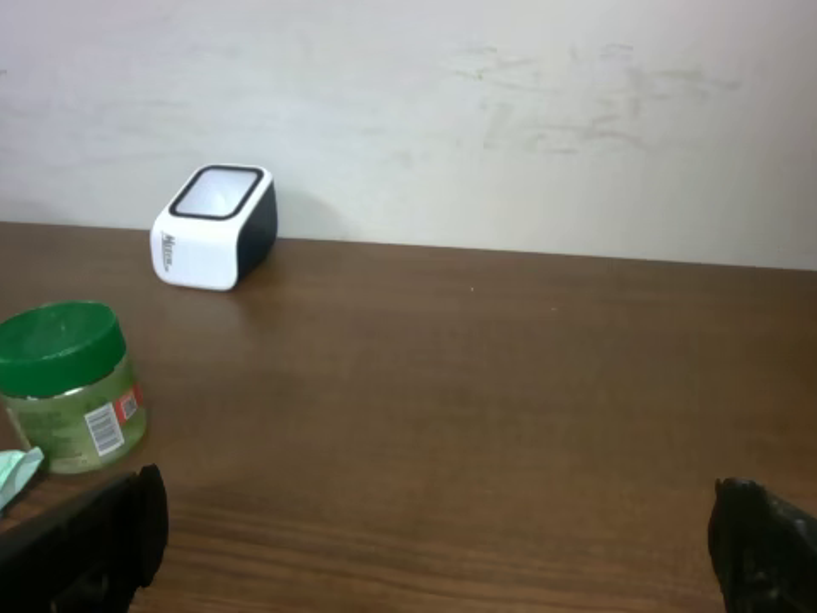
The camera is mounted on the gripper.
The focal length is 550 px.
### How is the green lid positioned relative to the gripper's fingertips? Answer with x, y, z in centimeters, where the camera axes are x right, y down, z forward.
(-19.6, -1.1, 19.9)

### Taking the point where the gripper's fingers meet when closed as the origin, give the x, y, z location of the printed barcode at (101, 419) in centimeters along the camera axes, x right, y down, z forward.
(-18.4, 3.1, 21.9)

